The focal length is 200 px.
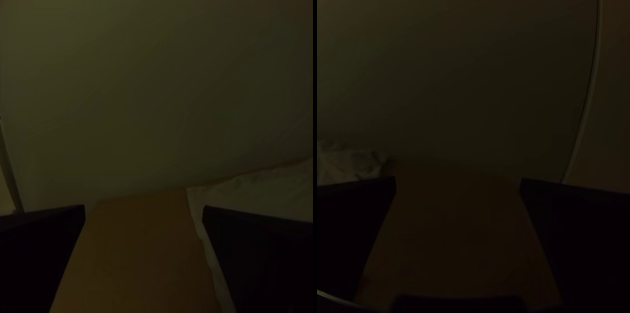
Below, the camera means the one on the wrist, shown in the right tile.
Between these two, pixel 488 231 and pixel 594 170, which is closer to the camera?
pixel 488 231

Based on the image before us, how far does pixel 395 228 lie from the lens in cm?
27.2

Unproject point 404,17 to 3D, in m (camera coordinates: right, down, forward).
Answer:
(-0.191, -0.390, 0.439)

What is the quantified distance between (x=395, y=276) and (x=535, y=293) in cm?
17.9

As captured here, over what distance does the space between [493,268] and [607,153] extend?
0.598 m

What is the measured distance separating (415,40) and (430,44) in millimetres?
45

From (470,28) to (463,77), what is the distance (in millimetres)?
153

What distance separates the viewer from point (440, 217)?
0.336 metres

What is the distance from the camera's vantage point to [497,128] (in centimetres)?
60.9

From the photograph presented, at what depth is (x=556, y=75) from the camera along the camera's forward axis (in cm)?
59.2

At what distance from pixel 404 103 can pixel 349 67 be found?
209 millimetres

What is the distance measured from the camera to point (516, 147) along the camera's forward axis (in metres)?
0.645

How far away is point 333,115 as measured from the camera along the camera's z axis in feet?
1.603

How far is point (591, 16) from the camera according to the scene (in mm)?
540

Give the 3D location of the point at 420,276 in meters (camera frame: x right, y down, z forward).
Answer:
(-0.061, 0.148, 0.204)

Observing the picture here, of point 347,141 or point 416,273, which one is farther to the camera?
point 347,141

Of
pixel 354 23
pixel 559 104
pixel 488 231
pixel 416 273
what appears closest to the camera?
pixel 416 273

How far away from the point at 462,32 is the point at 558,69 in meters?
0.346

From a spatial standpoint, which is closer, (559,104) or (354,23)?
(354,23)

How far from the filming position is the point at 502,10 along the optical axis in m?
0.485

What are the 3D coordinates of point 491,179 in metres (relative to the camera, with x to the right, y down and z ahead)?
(0.050, 0.066, 0.566)

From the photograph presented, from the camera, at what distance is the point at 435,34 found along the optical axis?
1.565 ft

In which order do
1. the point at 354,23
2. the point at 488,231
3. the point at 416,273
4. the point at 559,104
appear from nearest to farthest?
1. the point at 416,273
2. the point at 488,231
3. the point at 354,23
4. the point at 559,104
